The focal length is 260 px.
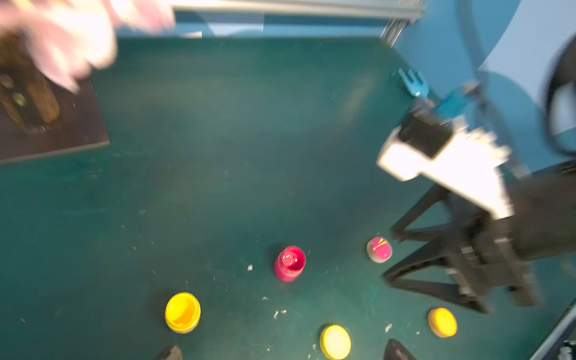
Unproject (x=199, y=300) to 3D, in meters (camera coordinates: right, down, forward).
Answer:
(-0.096, 0.122, 0.270)

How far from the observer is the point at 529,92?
0.564 metres

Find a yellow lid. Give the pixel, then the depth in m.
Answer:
(334, 342), 0.279 m

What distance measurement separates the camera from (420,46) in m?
0.728

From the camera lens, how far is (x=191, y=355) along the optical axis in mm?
241

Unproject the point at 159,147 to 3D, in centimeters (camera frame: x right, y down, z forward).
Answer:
(-17.8, -4.1, 35.9)

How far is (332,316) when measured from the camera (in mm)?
304

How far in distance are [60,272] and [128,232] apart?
0.067m

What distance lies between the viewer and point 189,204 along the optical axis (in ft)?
1.070

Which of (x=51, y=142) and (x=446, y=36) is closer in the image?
(x=51, y=142)

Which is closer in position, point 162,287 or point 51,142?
point 162,287

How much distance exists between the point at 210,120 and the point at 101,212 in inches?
7.71

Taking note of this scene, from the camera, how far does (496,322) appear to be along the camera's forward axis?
37.1cm

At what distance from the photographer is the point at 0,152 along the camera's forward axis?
0.288 meters

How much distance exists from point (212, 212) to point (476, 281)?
10.81 inches

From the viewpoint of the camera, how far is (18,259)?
0.242 m

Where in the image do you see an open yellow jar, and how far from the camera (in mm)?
(182, 313), 242 mm

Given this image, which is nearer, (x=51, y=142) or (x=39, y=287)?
(x=39, y=287)

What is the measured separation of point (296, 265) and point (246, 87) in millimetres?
320
